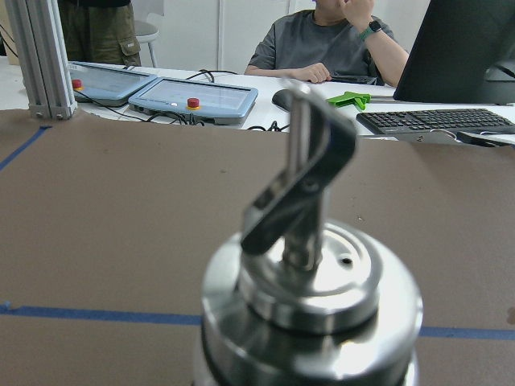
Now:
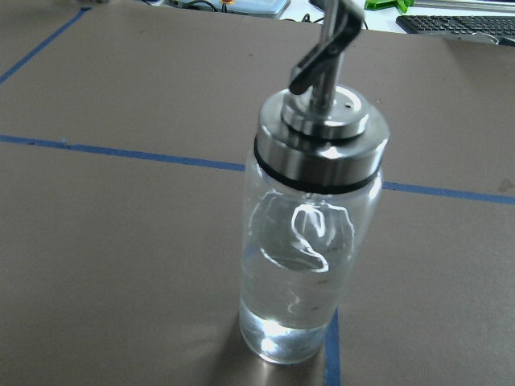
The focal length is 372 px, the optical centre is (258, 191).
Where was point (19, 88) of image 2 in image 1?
out of view
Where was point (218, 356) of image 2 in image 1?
out of view
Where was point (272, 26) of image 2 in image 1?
[242, 138]
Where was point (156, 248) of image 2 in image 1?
out of view
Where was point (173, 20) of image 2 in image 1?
[139, 136]
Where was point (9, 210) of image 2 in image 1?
out of view
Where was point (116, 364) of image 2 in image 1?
out of view
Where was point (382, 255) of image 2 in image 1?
out of view
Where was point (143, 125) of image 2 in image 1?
[106, 272]
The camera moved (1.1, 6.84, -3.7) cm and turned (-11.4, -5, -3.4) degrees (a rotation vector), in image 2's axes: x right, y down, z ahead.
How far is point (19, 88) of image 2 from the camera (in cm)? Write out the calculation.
Match in image 1: out of view, so can't triangulate
Depth ≈ 43.9 cm
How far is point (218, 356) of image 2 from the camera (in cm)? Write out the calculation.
Match in image 1: out of view, so can't triangulate
Depth ≈ 23.9 cm
